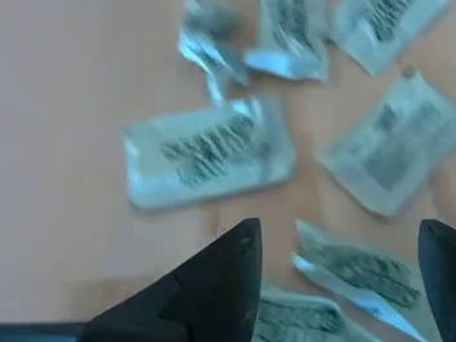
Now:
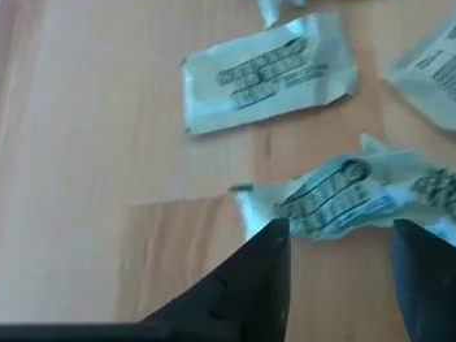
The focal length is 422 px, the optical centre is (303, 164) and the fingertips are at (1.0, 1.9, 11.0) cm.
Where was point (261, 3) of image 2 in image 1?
[209, 81]
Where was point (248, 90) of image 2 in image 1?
[196, 166]
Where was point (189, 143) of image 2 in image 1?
[135, 218]
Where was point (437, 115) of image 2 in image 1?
[366, 199]
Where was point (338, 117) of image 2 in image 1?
[280, 196]
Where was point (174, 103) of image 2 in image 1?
[118, 175]
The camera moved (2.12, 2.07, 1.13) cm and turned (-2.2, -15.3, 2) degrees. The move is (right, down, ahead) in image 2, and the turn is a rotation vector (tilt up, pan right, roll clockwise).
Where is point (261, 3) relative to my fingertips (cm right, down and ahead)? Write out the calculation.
In image 1: (209, 81)
Lens distortion: small
With the camera's turn undone = (209, 81) rotated by (2.2, 15.3, -2) degrees = (320, 67)
Parallax in y = 67 - 3 = 64 px
Pixels from centre = 67 - 164 = -97 px
Depth = (focal length × move down - pixels from centre × move ahead) / parallax = (422 × 2.07 - (-97) × 1.13) / 64 = (873.54 - (-109.61)) / 64 = 983.15 / 64 = 15.4 cm
Right of the camera = (x - centre x) × depth / focal length = (261 - 303) × 15.4 / 422 = -1.5 cm
Down from the camera = (y - centre y) × depth / focal length = (3 - 164) × 15.4 / 422 = -5.9 cm
From the fingertips = (right, down, depth) - fingertips = (-1.5, -5.9, 15.4) - (1.0, 1.9, 11.0) = (-2.5, -7.8, 4.4) cm
Would closing now pinch that exact spot? no
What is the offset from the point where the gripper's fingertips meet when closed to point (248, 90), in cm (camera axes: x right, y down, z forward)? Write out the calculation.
In image 1: (196, 166)
Lens distortion: small
With the camera's turn undone = (196, 166) rotated by (2.2, 15.3, -2) degrees = (311, 152)
Parallax in x = 311 - 248 = 63 px
Pixels from centre = 311 - 303 = 8 px
Depth = (focal length × move right - pixels from centre × move ahead) / parallax = (422 × 2.12 - 8 × 1.13) / 63 = (894.64 - 9.04) / 63 = 885.6 / 63 = 14.1 cm
Right of the camera = (x - centre x) × depth / focal length = (248 - 303) × 14.1 / 422 = -1.8 cm
Down from the camera = (y - centre y) × depth / focal length = (90 - 164) × 14.1 / 422 = -2.5 cm
From the fingertips = (right, down, depth) - fingertips = (-1.8, -2.5, 14.1) - (1.0, 1.9, 11.0) = (-2.8, -4.4, 3.1) cm
Would closing now pinch that exact spot? no
